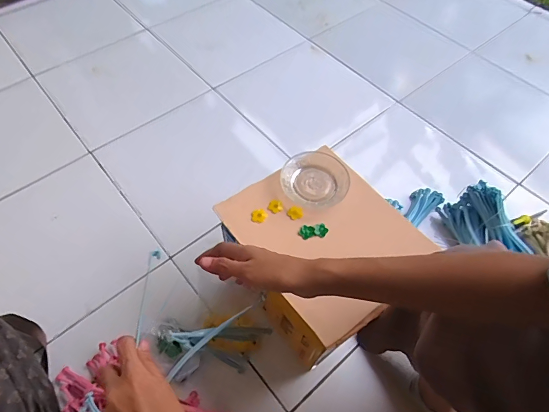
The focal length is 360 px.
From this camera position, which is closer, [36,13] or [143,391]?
[143,391]

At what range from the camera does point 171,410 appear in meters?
0.319

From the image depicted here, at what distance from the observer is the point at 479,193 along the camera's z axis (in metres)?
0.766

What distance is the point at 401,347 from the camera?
0.569 m

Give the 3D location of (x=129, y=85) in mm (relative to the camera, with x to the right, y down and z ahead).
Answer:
(-469, -390, 1167)

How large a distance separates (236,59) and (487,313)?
1412mm

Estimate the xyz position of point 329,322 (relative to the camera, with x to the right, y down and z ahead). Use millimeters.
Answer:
(73, 155, 481)

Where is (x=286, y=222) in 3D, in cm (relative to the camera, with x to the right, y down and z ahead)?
(1.9, 2.7, 57.8)

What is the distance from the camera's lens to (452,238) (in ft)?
2.612

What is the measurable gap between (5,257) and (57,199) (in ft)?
0.553

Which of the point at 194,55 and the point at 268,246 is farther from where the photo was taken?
the point at 194,55

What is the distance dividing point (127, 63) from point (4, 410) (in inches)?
37.54

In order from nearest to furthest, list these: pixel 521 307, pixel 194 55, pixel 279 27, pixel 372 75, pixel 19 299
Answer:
pixel 521 307 → pixel 19 299 → pixel 279 27 → pixel 194 55 → pixel 372 75

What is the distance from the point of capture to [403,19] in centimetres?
126.1

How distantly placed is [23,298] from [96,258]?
0.560 ft

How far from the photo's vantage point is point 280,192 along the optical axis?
0.599 meters

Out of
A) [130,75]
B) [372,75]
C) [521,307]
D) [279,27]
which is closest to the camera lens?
[521,307]

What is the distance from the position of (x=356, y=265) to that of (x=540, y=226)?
656 mm

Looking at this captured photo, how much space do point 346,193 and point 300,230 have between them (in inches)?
3.84

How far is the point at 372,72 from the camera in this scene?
5.314 feet

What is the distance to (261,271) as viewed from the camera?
35.2 cm

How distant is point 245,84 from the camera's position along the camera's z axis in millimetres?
2099

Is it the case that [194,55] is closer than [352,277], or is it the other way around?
[352,277]
